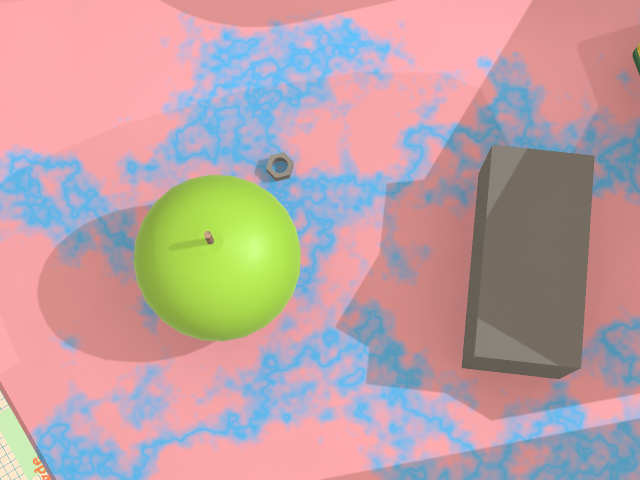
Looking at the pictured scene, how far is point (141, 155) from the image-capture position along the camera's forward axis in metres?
0.457

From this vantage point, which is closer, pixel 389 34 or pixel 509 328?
pixel 509 328

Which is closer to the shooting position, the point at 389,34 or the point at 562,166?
the point at 562,166

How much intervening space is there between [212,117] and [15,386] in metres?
0.131

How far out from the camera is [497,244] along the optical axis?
40.9 cm

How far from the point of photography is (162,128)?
1.508 ft

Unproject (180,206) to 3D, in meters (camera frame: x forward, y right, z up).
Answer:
(0.399, -0.049, 0.012)

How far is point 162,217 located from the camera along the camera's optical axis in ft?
1.311

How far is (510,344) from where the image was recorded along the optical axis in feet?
1.317

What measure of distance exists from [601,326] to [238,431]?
0.146m

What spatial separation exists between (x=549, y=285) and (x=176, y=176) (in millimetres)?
153

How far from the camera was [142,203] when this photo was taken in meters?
0.453

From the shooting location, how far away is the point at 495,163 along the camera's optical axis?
416 millimetres

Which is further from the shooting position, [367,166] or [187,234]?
[367,166]

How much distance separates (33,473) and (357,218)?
1.015 meters

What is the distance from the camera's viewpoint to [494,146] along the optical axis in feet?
1.370

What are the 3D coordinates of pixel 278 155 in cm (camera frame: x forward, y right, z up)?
(45.1, -1.6, 3.3)
